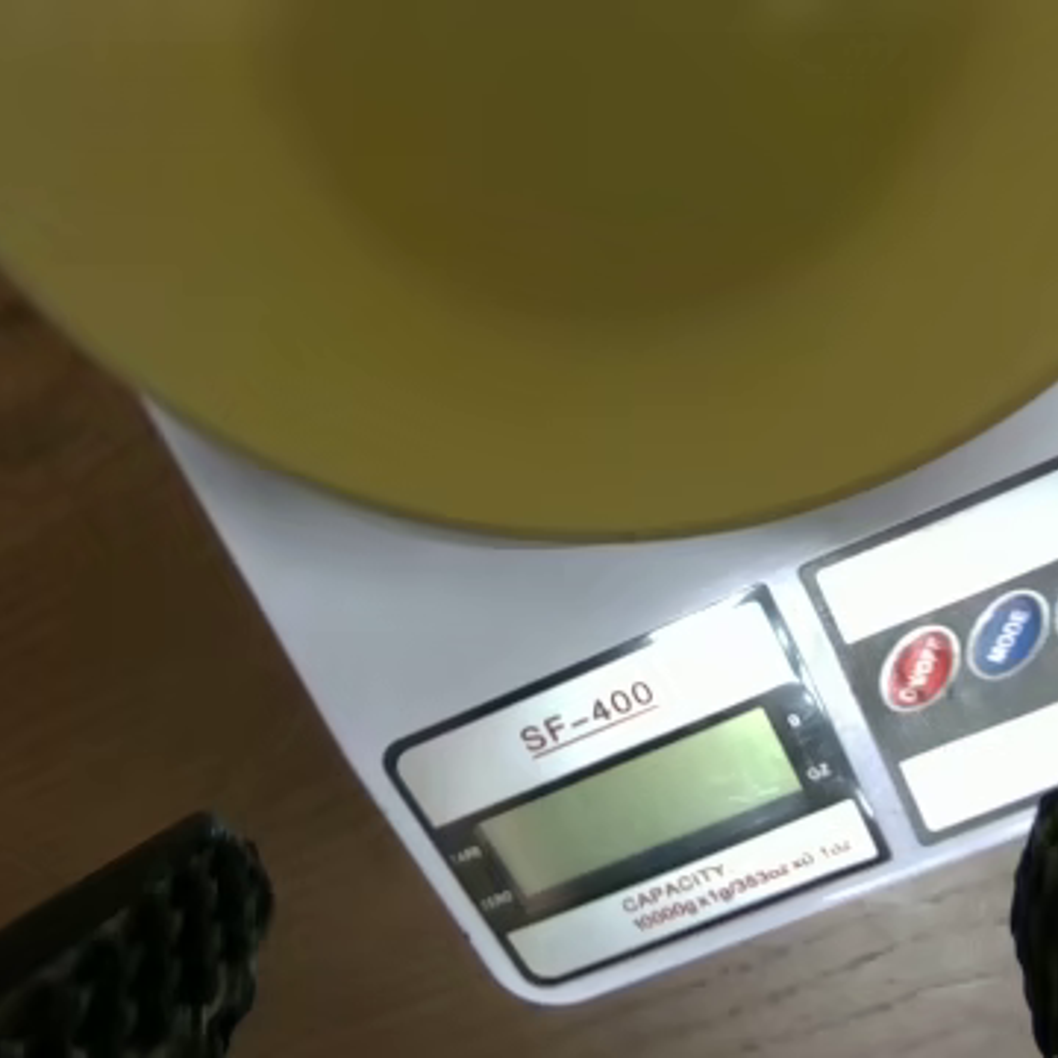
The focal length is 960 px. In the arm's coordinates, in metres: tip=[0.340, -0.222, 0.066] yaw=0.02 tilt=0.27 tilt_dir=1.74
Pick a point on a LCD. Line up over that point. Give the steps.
LCD: pixel (650, 818)
Spot straight below the gripper: (652, 682)
Error right in the image ≈ 0.000 m
Error up in the image ≈ -0.025 m
Image right, in the arm's axes = (cos(yaw), sin(yaw)) = (cos(0.02), sin(0.02)) = (1.000, 0.020)
Image up, in the arm's axes = (-sin(yaw), cos(yaw)) = (-0.020, 1.000)
Move = error right · image right + error up · image up = 0.000 · (1.000, 0.020) + (-0.025) · (-0.020, 1.000) = (0.001, -0.025) m
Target = tip + move = (0.340, -0.222) + (0.001, -0.025) = (0.341, -0.247) m
Distance to move = √(0.001² + (-0.025)²) = 0.025 m
Lined up before the move (within 0.02 m)? 0.025 ≥ 0.02, so no
